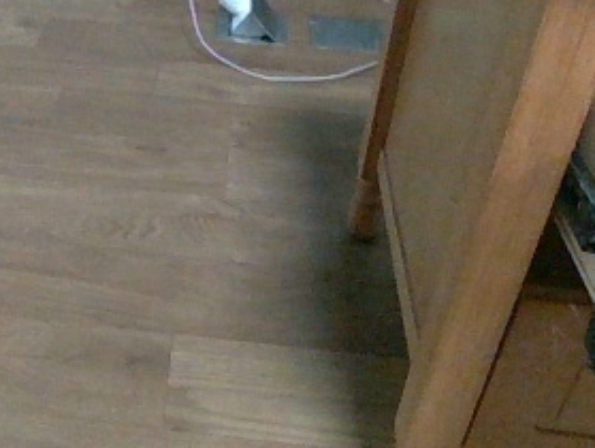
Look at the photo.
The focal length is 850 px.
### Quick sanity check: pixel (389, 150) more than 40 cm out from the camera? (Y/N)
Y

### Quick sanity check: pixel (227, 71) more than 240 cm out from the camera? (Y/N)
N

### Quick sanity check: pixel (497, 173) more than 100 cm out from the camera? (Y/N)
N

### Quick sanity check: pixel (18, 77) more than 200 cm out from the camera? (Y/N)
N

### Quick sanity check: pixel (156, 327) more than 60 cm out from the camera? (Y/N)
Y

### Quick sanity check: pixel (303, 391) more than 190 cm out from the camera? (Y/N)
N

